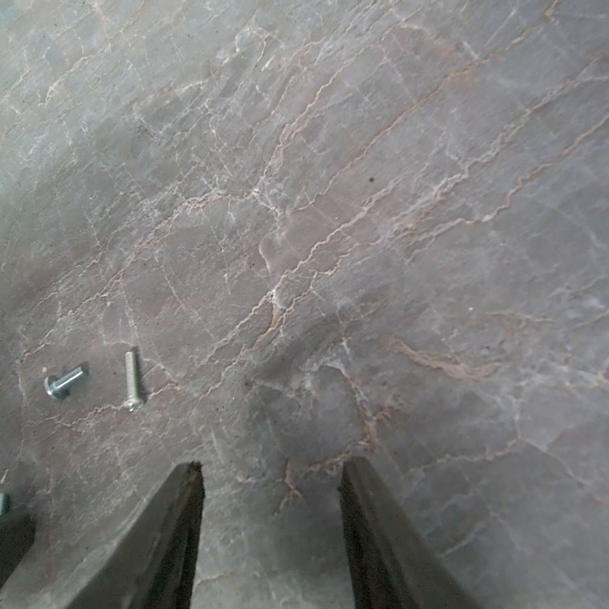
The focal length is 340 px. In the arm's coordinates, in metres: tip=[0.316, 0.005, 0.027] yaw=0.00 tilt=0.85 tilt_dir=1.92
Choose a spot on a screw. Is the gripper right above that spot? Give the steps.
Screw: at (134, 398)
Where the gripper would land: (294, 478)
Error right in the picture ≈ -0.069 m
Error up in the picture ≈ 0.024 m
Picture right, in the arm's axes = (cos(yaw), sin(yaw)) = (cos(0.00), sin(0.00)) = (1.000, 0.000)
Picture up, in the arm's axes = (-sin(yaw), cos(yaw)) = (0.000, 1.000)
Move = error right × picture right + error up × picture up = -0.069 × (1.000, 0.000) + 0.024 × (0.000, 1.000) = (-0.069, 0.024) m
Goal = tip + move = (0.316, 0.005) + (-0.069, 0.024) = (0.247, 0.029) m
Distance to move = √((-0.069)² + 0.024²) = 0.073 m
Lined up (within 0.02 m)? 0.073 ≥ 0.02, so no
